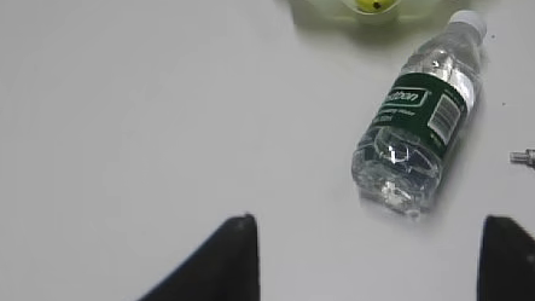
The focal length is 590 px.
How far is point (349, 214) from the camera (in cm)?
40.4
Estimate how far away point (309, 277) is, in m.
0.374
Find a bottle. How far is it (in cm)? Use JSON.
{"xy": [399, 156], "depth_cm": 37.4}
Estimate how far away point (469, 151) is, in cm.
43.3
